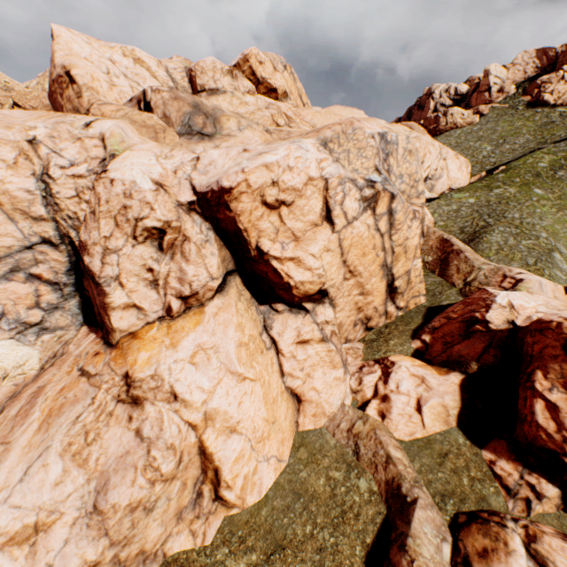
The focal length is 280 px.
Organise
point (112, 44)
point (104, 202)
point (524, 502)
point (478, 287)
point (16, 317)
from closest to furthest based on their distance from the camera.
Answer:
1. point (524, 502)
2. point (104, 202)
3. point (16, 317)
4. point (478, 287)
5. point (112, 44)

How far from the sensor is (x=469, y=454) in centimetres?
1481

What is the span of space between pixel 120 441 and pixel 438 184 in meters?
44.9

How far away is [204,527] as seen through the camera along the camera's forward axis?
12773 mm

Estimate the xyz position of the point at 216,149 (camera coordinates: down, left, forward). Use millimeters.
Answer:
(-10282, 5124, 21719)

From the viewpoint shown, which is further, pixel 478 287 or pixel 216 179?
pixel 478 287

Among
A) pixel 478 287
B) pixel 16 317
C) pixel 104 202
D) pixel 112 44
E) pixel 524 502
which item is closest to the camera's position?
pixel 524 502

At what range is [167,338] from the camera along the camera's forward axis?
15.6 metres

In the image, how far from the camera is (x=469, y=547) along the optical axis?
1125cm

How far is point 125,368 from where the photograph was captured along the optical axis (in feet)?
48.6

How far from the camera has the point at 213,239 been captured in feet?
56.1

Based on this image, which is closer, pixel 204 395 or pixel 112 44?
pixel 204 395

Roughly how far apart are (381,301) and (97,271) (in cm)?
1963

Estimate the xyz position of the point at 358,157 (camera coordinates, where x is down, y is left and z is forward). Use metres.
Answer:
(-8.58, -5.09, 19.27)

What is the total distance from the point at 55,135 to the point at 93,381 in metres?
16.4

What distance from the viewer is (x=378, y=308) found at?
75.1 ft

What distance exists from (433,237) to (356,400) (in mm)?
21455

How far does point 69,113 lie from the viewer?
74.8ft

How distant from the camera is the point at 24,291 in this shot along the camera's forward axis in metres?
18.8

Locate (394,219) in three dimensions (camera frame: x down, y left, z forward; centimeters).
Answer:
(-452, -783, 1995)

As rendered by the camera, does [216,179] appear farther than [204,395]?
Yes

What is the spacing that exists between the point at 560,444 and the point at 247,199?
61.8 feet

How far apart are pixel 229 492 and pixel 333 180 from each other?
58.5ft
